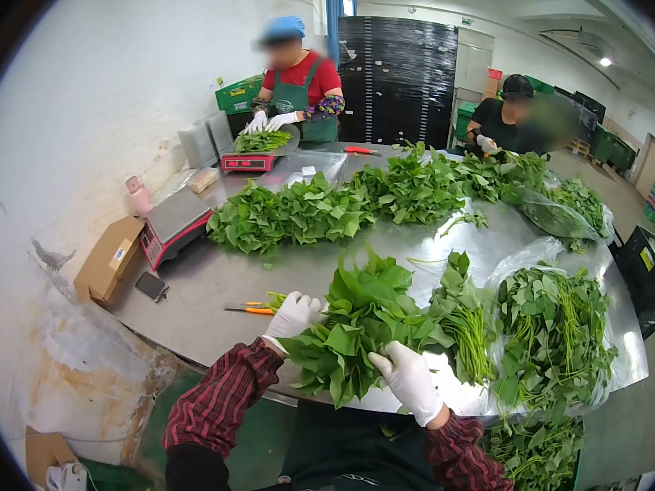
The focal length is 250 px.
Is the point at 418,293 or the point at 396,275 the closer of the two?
the point at 396,275

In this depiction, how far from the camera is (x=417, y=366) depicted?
29.2 cm

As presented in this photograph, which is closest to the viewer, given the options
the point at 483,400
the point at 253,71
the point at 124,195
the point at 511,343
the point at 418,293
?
the point at 483,400

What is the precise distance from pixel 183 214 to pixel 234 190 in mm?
526

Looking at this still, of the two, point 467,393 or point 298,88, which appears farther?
point 298,88

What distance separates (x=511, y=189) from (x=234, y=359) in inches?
47.12

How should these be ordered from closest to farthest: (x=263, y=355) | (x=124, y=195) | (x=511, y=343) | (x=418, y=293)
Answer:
(x=263, y=355) < (x=511, y=343) < (x=418, y=293) < (x=124, y=195)

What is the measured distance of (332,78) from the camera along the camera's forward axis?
3.656ft

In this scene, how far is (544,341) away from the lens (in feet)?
1.359

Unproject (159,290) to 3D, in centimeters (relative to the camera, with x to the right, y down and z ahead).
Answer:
(-58.2, 14.6, 71.4)

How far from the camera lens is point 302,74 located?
1.111 meters

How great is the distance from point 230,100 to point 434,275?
1.754 meters

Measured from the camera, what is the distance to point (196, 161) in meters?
1.290

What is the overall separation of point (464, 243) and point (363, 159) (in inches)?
26.98

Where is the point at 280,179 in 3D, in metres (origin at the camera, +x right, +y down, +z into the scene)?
(-0.223, -0.311, 1.148)

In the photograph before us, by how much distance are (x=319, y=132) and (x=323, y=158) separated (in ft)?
0.786

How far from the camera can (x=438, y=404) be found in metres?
0.271

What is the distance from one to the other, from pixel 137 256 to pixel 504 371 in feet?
4.317

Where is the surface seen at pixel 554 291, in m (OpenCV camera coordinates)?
(0.611, 0.117, 0.462)

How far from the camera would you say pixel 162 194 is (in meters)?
1.161

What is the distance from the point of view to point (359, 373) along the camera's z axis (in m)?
0.326

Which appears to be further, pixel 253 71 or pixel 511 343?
pixel 253 71

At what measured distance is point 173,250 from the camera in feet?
2.611
